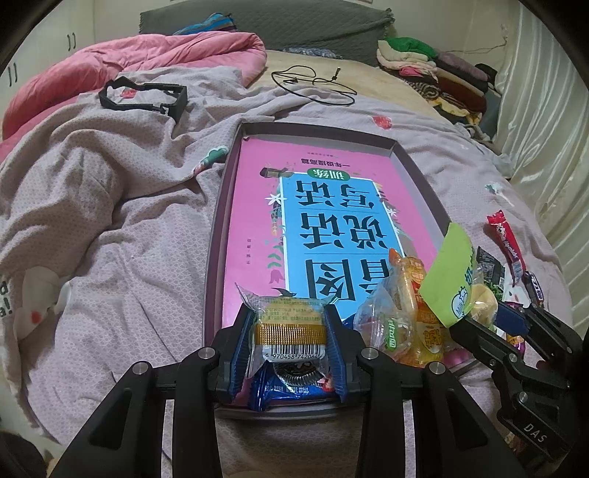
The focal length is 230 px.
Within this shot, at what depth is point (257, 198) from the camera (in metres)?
0.215

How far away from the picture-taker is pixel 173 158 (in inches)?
8.93

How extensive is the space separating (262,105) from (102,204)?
29.5 centimetres

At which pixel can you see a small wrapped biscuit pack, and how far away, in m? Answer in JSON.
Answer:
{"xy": [289, 332], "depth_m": 0.099}

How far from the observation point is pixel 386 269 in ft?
0.613

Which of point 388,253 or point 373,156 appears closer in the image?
point 388,253

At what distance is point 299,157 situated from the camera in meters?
0.260

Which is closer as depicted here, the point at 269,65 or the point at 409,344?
the point at 409,344

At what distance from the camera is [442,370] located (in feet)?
0.198

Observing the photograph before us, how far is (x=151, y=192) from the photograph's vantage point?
202 mm

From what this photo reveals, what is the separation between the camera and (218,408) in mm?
100

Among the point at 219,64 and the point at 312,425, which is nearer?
the point at 312,425

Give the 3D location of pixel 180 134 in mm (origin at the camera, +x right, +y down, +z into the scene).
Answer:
(-148, -158, 251)

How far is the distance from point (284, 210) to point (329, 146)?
0.137 metres

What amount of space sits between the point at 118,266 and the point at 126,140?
5.45 inches

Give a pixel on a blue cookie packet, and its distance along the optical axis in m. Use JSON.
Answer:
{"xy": [291, 389], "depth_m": 0.106}

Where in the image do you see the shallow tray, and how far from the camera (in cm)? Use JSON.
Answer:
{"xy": [221, 206], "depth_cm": 17.8}

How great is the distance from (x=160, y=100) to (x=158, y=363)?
324 millimetres

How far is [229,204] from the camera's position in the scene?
199mm

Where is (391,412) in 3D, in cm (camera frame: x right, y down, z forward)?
(2.9, 4.6, 4.9)
